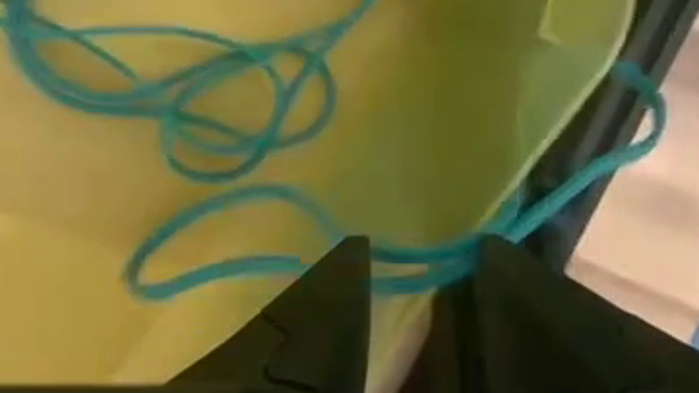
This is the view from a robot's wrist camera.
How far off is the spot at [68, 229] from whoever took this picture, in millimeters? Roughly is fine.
~153 mm
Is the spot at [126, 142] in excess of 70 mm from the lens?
yes
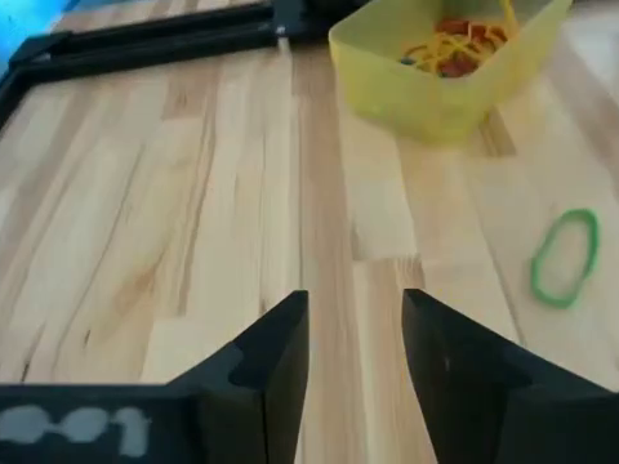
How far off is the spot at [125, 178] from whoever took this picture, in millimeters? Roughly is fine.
~367 mm
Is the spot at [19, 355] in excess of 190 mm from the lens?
yes
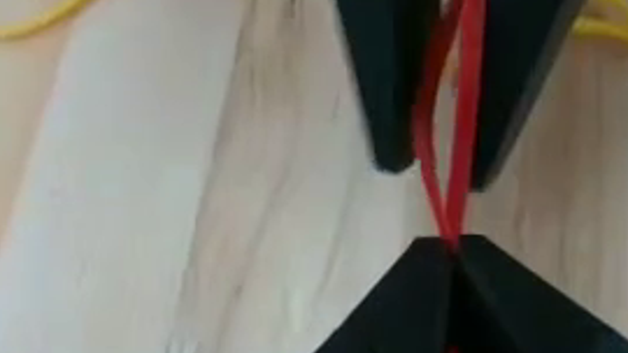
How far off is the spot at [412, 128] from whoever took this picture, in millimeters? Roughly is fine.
~123 mm
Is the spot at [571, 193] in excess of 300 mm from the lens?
no
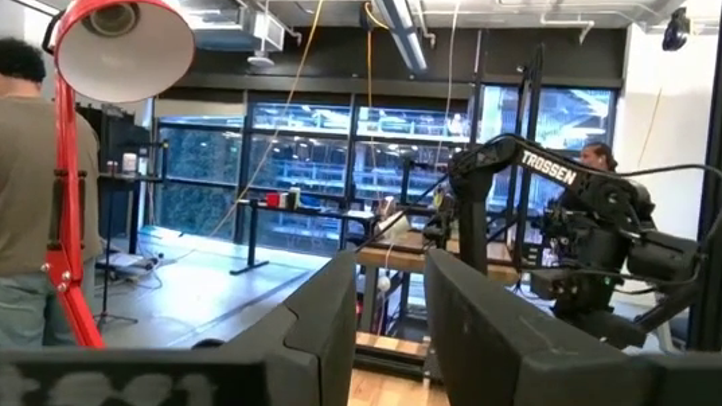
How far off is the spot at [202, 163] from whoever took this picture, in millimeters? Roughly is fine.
~5358 mm
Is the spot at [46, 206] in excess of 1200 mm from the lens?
yes
